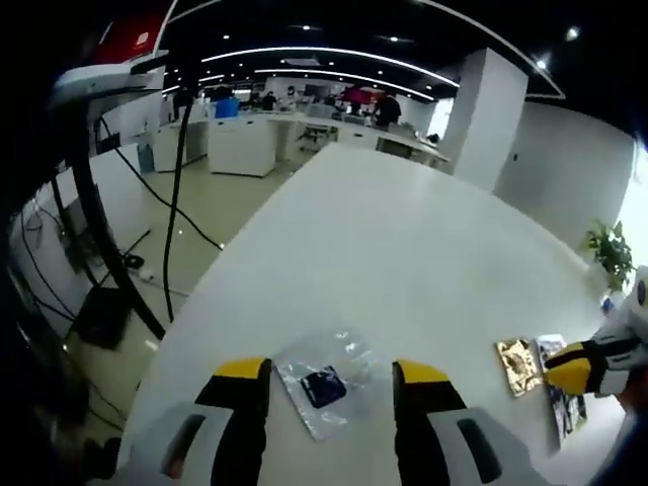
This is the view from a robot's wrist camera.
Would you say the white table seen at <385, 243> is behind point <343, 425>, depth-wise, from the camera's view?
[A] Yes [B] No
A
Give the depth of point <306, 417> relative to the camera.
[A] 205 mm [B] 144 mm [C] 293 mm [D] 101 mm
D
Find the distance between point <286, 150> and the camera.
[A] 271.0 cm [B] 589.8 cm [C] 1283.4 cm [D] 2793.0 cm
A
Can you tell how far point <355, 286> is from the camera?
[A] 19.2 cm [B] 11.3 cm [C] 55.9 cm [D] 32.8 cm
A
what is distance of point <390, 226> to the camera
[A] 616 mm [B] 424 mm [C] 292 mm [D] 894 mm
C
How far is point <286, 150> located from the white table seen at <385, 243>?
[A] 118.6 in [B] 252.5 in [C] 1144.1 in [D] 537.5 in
A
